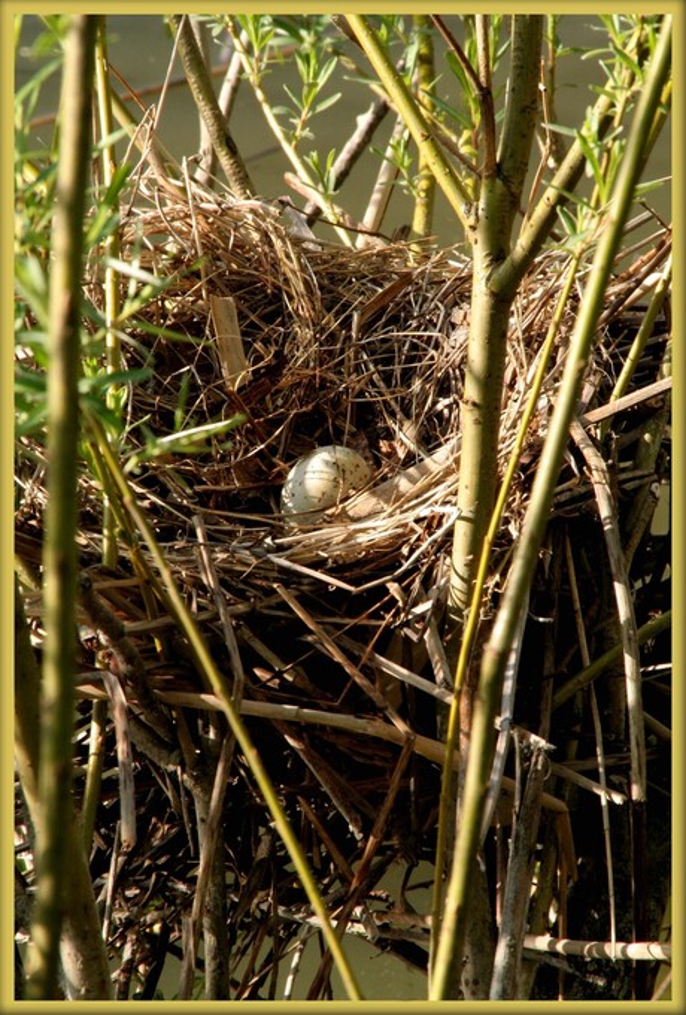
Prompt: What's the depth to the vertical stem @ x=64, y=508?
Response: 36.1 inches

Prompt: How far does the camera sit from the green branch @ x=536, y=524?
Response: 40.1 inches

